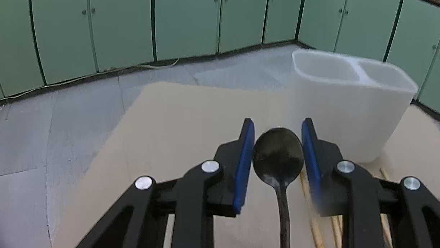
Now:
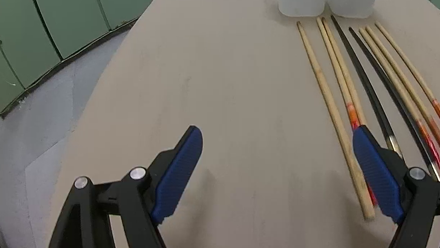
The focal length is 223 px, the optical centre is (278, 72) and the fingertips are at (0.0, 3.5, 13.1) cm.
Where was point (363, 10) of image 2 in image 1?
[370, 154]
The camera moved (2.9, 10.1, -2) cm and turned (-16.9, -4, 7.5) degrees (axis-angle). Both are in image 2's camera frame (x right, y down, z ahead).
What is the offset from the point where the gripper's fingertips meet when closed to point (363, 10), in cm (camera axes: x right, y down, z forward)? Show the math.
In image 1: (370, 154)
Lens distortion: too large to triangulate
Depth by eye ≈ 29.4 cm
Right of the camera ≈ 12.2 cm
Down from the camera ≈ -8.9 cm
From the fingertips = (right, down, depth) − fingertips = (12.2, -8.9, 29.4) − (0.0, 3.5, 13.1) = (12.2, -12.4, 16.3) cm
Is that point where the fingertips would close? no
